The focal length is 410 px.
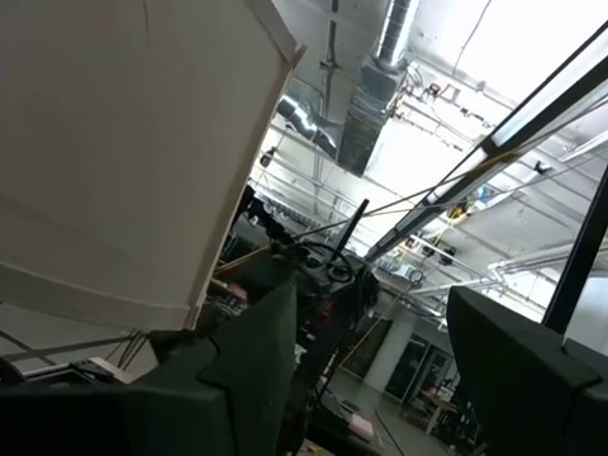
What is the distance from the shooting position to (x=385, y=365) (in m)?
4.587

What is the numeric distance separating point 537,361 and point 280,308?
5.1 cm

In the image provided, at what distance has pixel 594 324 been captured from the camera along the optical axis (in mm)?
2897

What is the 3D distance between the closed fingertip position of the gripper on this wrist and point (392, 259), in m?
5.013

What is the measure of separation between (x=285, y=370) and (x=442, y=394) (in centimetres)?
488.4

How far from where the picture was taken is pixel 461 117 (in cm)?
295.1

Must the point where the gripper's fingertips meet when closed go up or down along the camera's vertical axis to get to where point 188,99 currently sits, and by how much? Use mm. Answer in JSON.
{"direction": "up", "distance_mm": 90}

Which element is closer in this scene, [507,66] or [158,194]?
[158,194]

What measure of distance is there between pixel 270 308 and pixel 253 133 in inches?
7.58

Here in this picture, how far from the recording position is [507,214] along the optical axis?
3.637 m

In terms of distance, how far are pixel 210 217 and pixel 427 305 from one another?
489.7 cm

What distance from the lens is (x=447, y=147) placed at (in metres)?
3.306

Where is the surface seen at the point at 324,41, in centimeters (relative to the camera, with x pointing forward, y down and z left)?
(319.7, -145.7, -16.7)

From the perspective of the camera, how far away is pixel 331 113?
414.9cm

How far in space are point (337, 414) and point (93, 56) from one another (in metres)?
1.182

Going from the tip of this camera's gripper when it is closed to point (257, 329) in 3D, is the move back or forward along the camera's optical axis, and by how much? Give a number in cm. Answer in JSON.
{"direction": "back", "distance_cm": 3.0}

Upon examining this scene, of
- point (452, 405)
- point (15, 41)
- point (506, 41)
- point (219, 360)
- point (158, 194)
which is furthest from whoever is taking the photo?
point (452, 405)

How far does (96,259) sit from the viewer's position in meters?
0.218

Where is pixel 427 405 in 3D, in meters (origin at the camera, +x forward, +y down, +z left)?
(4.344, 1.941, -1.348)

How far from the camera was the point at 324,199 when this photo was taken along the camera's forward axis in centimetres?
499.3

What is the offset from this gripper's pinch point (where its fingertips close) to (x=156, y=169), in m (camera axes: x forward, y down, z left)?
(0.119, -0.052, 0.098)

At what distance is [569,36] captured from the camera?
1.947 metres

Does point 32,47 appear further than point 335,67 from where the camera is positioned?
No

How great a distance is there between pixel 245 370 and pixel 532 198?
3690mm

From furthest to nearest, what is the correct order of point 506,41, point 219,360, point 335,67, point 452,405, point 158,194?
point 452,405 > point 335,67 > point 506,41 > point 158,194 > point 219,360

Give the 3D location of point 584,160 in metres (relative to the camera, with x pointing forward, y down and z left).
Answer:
(2.485, -0.437, -1.803)

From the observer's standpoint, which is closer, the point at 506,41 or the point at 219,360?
the point at 219,360
